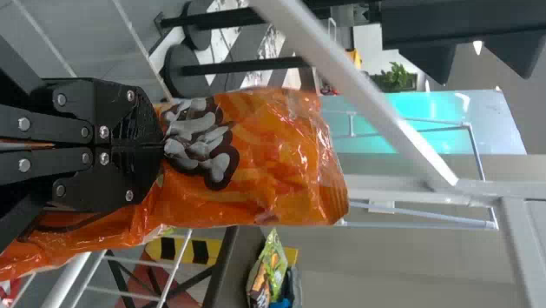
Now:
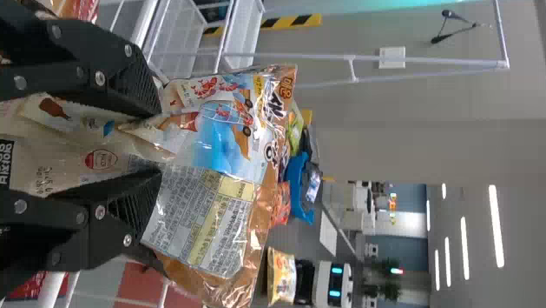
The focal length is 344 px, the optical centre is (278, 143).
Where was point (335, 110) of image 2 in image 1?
[322, 251]
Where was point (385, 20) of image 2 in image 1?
[376, 165]
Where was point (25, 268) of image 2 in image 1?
on the gripper
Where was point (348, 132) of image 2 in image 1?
[335, 277]
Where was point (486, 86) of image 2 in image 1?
[477, 243]
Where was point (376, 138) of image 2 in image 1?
[364, 287]
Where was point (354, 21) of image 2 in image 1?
[346, 162]
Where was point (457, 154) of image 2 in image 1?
out of view
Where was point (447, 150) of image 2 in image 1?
[441, 307]
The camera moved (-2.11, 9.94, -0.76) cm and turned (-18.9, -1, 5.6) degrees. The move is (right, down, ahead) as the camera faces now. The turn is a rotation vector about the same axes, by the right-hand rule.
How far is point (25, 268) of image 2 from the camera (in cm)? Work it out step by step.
Match in image 1: it moves with the camera, so can't triangulate
Depth by eye ~ 10.7 cm
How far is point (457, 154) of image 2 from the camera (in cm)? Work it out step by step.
Match in image 1: out of view, so can't triangulate
Depth by eye ~ 167.4 cm
